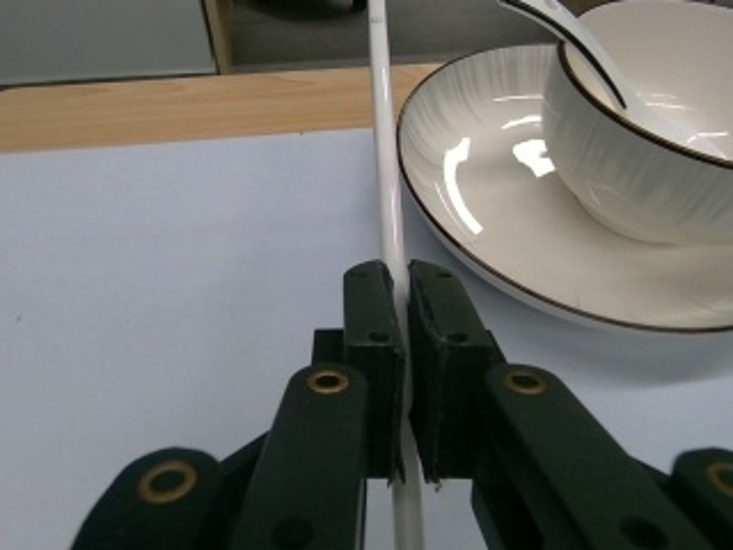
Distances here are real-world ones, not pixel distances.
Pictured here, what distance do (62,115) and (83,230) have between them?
0.429 feet

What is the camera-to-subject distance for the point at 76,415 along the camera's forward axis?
0.167m

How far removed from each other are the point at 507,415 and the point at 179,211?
0.200 meters

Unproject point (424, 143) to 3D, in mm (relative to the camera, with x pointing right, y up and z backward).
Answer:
(27, 62, -236)

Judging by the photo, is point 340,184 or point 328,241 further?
point 340,184

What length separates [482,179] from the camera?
237 mm

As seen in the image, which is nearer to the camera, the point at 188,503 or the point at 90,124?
the point at 188,503

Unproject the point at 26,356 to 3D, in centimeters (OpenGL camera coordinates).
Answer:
(-12.7, -3.0, -18.0)

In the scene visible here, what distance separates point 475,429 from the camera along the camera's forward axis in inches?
3.15

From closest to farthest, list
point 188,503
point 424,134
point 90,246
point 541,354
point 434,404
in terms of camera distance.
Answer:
point 188,503, point 434,404, point 541,354, point 90,246, point 424,134

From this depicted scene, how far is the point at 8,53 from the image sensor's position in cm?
115.8

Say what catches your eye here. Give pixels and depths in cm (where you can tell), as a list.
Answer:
- white bowl (681, 186): 16.1 cm
- spoon (569, 40): 18.7 cm
- thin white stick (381, 150)
- white plate (502, 195): 23.2 cm

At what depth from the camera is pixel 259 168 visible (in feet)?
0.815

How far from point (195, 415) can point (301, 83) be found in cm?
24.2

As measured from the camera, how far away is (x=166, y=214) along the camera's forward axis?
22.7 cm

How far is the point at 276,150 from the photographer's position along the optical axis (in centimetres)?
25.7

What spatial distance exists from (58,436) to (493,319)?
0.532ft

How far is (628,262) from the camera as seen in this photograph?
21.1cm
